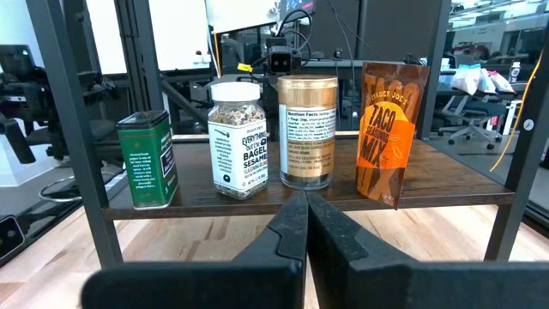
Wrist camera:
Which way the gold-lidded jar at pixel (307, 91) moves to reach the green tin at pixel (143, 129), left or right in the image: left.
In this shot, the vertical image direction of the taco mix pouch at pixel (393, 81) with respect to the green tin at pixel (143, 129) is up.
Which way the gold-lidded jar at pixel (307, 91) moves to reach the taco mix pouch at pixel (393, 81), left or right in the image: right.
best vertical move in the frame to get closer to the gold-lidded jar at pixel (307, 91): up
